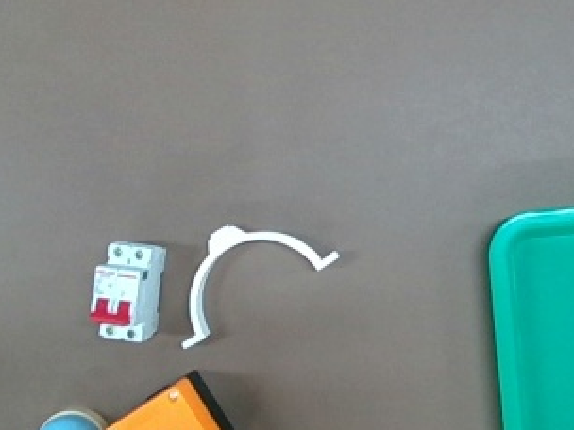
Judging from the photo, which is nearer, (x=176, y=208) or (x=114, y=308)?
(x=114, y=308)

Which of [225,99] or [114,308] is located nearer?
[114,308]

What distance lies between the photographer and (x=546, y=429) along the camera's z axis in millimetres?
592

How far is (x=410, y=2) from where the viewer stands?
603 millimetres

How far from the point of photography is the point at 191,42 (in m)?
0.630

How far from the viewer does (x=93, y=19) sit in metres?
0.642

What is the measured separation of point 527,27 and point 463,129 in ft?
0.326

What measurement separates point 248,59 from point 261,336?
0.774 ft

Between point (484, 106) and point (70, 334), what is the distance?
0.405m

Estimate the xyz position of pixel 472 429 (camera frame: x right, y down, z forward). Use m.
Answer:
(0.157, 0.181, 0.604)

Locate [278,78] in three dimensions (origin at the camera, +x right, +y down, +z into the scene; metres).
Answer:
(-0.006, -0.116, 0.620)

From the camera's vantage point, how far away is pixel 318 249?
619 millimetres

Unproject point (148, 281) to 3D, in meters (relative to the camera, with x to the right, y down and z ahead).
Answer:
(-0.111, 0.054, 0.600)

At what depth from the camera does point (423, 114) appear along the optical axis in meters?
0.603

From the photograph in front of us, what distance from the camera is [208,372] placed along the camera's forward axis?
2.083 ft

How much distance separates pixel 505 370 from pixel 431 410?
0.073 meters

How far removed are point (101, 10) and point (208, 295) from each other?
26.2 cm

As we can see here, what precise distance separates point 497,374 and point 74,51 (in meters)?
0.449

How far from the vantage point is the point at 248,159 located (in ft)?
2.052

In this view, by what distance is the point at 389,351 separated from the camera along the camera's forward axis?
2.009 ft
